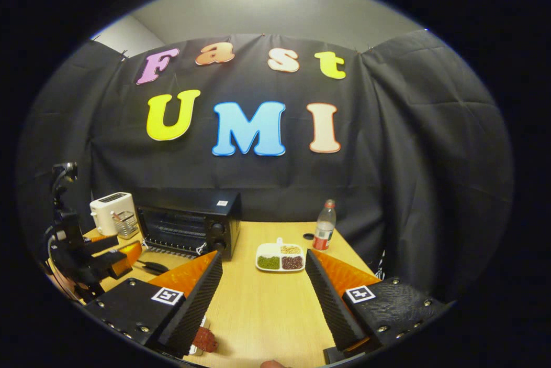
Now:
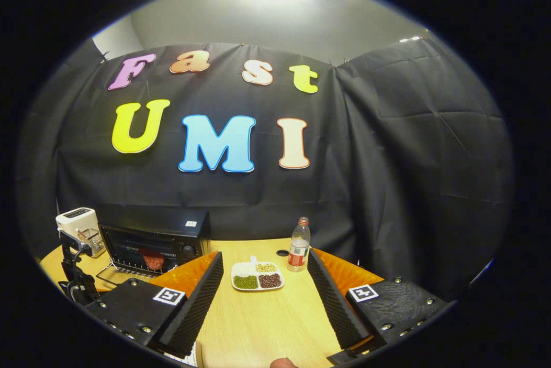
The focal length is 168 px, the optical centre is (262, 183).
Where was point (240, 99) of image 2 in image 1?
[268, 87]
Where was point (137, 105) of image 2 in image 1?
[169, 96]
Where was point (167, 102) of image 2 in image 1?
[197, 92]
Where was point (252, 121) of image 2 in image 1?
[282, 106]
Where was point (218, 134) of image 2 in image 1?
[249, 120]
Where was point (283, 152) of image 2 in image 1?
[314, 136]
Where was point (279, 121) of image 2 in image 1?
[308, 106]
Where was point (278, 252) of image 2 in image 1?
[304, 235]
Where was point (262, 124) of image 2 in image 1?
[292, 109]
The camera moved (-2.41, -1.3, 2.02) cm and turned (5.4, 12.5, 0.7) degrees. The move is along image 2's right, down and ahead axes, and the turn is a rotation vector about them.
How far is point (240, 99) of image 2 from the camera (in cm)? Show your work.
Match in image 1: (268, 87)
Lens distortion: too large to triangulate
Estimated depth ≈ 74.1 cm
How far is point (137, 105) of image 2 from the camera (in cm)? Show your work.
Match in image 1: (169, 96)
Lens distortion: too large to triangulate
Estimated depth ≈ 59.3 cm
